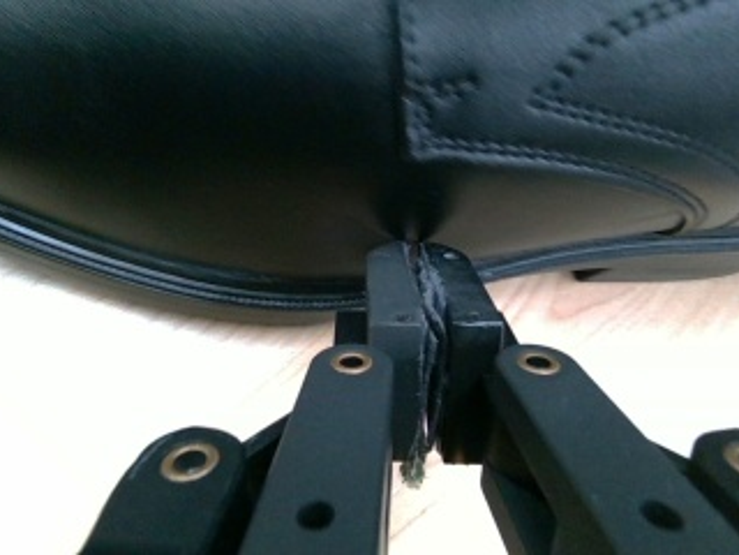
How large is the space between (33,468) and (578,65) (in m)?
0.127

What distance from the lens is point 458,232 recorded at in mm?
101

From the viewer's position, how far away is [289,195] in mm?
93

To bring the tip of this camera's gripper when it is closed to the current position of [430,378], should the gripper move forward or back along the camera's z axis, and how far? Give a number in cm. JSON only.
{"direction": "back", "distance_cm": 2.7}

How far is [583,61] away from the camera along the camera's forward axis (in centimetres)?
8.1

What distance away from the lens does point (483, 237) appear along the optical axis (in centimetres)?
10.3

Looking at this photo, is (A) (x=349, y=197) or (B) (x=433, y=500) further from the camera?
(B) (x=433, y=500)

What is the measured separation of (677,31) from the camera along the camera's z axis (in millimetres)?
80

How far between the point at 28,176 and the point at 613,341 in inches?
5.95

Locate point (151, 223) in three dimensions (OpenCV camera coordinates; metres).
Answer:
(-0.042, -0.011, 0.097)

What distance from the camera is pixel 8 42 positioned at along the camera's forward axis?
7.8 centimetres

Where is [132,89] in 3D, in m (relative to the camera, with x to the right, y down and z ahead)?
(-0.039, -0.031, 0.081)

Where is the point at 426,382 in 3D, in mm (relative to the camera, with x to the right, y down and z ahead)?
(9, 17, 84)

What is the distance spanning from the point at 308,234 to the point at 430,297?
0.028m

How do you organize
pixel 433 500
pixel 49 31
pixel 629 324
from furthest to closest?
1. pixel 629 324
2. pixel 433 500
3. pixel 49 31

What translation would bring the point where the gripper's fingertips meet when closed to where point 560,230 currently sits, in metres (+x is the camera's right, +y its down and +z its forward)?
(0.035, -0.013, 0.004)

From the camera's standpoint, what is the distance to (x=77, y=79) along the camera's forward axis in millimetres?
81

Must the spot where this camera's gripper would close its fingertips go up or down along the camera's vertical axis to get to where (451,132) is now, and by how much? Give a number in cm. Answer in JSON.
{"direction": "up", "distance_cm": 2.7}

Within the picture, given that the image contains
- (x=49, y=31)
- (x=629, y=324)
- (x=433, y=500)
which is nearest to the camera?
(x=49, y=31)

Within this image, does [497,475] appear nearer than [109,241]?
Yes

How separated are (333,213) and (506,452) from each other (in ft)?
0.169

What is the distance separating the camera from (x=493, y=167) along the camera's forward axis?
0.089 metres

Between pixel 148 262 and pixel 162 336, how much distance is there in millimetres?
20

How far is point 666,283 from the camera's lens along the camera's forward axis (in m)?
0.160

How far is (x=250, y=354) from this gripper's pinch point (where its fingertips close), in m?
0.040
